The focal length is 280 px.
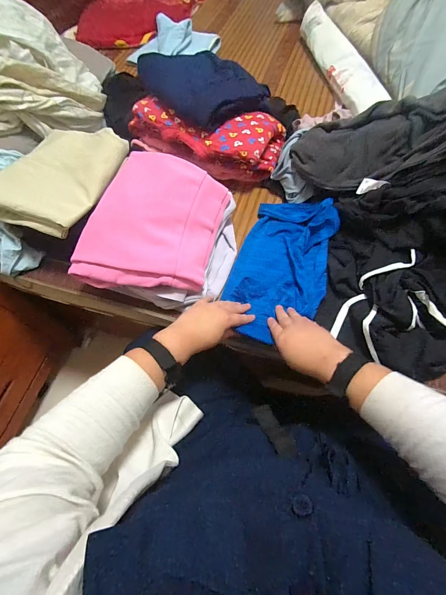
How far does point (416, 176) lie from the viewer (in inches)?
20.39

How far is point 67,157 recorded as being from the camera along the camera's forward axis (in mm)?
601

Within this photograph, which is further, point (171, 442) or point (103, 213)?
point (103, 213)

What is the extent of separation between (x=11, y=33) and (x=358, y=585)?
1.02 metres

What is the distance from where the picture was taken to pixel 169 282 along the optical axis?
1.657ft

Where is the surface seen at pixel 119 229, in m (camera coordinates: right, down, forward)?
(-0.188, -0.123, 0.507)

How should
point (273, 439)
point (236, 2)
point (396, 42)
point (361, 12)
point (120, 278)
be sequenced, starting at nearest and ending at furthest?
point (273, 439) → point (120, 278) → point (396, 42) → point (361, 12) → point (236, 2)

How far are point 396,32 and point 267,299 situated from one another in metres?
0.84

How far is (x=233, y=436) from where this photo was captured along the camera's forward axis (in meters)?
0.42

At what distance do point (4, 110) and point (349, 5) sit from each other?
3.464 feet

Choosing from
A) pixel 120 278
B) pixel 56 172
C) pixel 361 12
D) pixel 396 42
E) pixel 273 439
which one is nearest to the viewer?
pixel 273 439

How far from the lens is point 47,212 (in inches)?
20.60

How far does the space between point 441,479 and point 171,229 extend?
0.51 metres

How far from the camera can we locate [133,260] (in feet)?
1.64

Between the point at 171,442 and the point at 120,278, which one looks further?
the point at 120,278

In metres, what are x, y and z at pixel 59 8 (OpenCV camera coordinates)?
(-0.605, -1.070, 1.031)

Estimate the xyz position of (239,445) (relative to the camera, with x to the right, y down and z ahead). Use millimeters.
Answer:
(24, 212, 399)

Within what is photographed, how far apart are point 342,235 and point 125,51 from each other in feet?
3.68

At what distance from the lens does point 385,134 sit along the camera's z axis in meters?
0.56

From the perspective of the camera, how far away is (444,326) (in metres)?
0.46

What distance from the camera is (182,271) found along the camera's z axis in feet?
1.67

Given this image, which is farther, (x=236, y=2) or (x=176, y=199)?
(x=236, y=2)

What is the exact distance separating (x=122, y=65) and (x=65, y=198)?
33.12 inches
